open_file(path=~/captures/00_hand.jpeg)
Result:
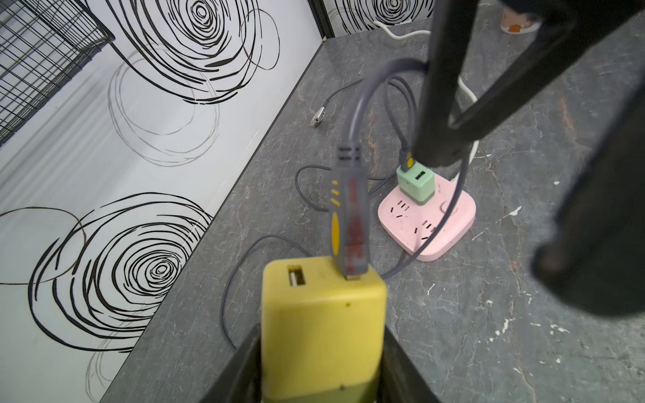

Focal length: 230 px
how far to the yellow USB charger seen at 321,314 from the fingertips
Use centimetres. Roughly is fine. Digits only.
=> 3
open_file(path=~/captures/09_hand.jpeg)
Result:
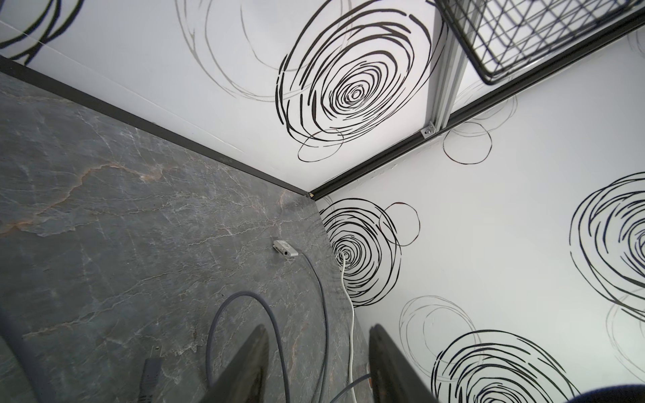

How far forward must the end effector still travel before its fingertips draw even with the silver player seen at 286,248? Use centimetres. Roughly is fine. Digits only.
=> 25
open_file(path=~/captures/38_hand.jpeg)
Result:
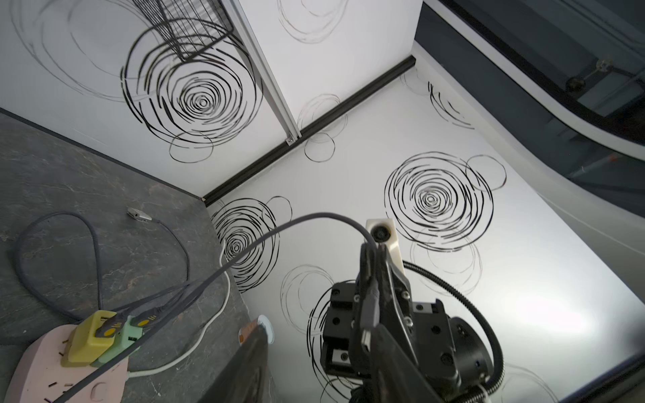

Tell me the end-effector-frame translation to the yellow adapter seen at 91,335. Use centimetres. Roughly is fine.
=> 25 to the left, 15 down, 10 forward
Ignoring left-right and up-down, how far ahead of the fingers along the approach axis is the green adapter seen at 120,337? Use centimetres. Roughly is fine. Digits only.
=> 11
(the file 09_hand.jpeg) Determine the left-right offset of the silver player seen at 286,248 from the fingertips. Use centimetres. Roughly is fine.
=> 6 to the left
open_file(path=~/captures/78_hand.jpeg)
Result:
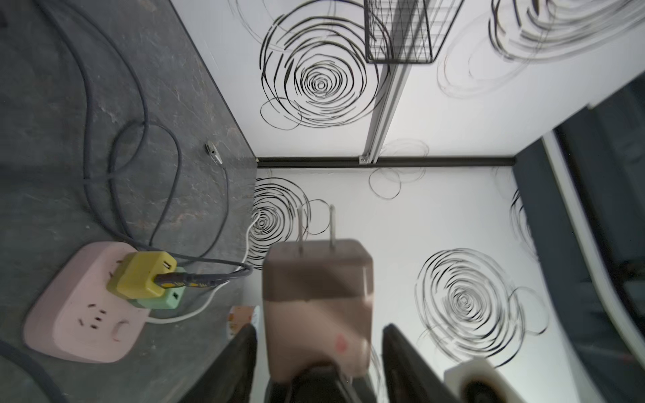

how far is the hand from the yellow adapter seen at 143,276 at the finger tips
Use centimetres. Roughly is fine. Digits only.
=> 21
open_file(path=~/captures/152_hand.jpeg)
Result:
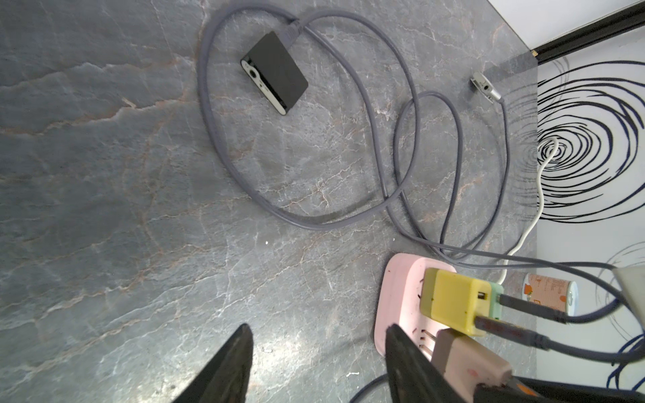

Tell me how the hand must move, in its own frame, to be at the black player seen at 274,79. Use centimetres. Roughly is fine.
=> 3 to the left, 9 up, 11 forward
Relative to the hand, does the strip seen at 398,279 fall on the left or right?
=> right
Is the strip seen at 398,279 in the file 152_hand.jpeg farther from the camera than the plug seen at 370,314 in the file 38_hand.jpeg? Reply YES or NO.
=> YES
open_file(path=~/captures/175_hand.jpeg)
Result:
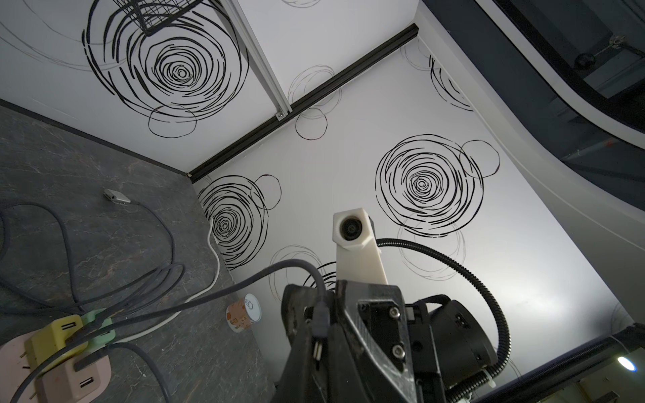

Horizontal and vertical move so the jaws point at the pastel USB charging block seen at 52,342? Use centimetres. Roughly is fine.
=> 29 to the left, 15 down
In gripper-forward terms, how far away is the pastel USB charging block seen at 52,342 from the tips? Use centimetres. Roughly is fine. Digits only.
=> 9
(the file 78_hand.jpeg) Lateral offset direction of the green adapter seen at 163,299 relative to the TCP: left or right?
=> left
